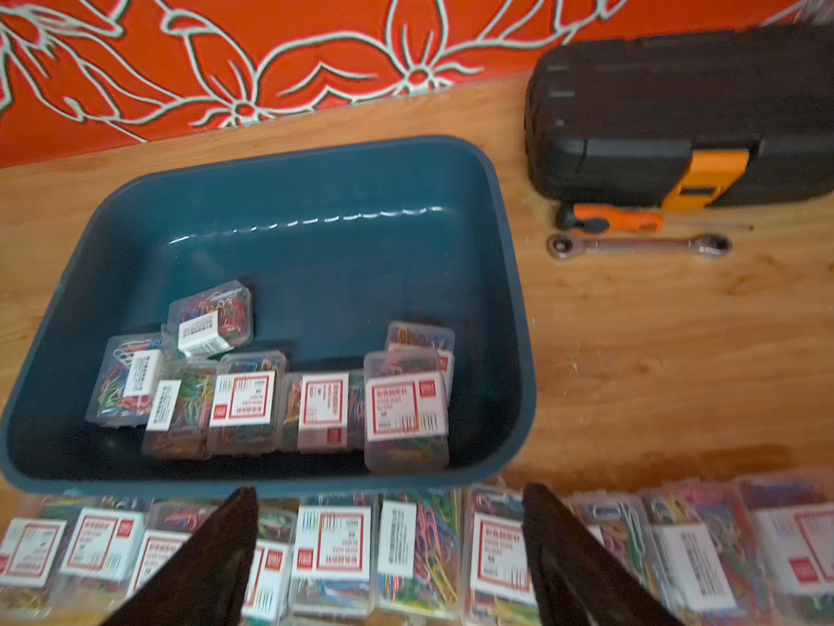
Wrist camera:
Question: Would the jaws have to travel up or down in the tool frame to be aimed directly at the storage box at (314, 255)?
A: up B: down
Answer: B

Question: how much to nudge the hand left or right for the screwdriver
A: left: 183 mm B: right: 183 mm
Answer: B

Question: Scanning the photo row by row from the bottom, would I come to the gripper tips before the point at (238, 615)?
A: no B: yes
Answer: A

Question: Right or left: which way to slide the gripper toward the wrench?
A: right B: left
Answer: A

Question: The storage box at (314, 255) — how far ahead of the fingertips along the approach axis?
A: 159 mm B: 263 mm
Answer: B

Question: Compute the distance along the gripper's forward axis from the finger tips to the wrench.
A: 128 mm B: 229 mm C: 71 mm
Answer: B

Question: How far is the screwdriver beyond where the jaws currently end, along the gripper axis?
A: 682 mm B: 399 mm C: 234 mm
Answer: C

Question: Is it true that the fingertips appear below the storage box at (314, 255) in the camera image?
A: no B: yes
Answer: B

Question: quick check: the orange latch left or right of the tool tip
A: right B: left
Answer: A

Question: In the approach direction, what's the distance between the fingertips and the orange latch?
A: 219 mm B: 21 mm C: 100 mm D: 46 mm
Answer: A

